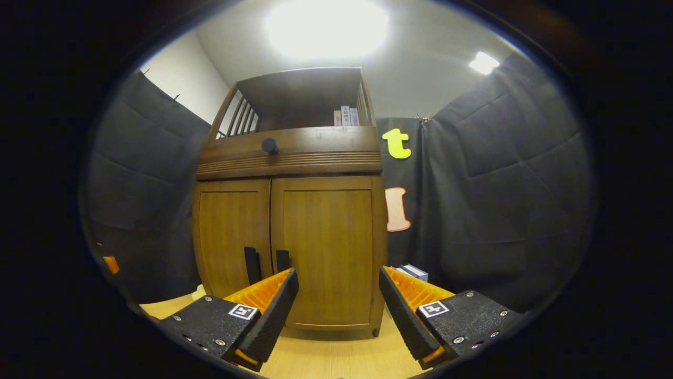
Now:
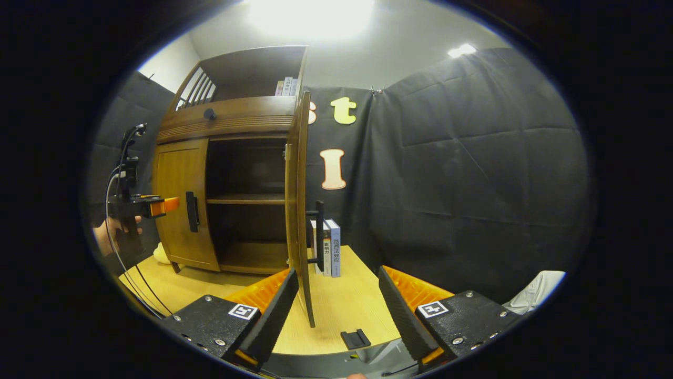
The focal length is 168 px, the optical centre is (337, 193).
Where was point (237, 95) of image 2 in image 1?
[287, 128]
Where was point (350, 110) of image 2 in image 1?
[403, 143]
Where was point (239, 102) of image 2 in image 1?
[305, 133]
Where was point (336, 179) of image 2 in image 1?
[400, 220]
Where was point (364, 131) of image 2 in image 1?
[421, 165]
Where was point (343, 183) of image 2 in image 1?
[407, 223]
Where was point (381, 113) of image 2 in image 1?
[437, 143]
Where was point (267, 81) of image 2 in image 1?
[321, 110]
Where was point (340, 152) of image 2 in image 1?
[402, 191]
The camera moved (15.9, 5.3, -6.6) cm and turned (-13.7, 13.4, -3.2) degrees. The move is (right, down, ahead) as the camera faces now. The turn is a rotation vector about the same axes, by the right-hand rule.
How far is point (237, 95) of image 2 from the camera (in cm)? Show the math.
In image 1: (287, 128)
Lens distortion: too large to triangulate
Estimated depth ≈ 65.9 cm
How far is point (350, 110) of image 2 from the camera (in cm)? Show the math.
In image 1: (403, 143)
Lens distortion: too large to triangulate
Estimated depth ≈ 120.0 cm
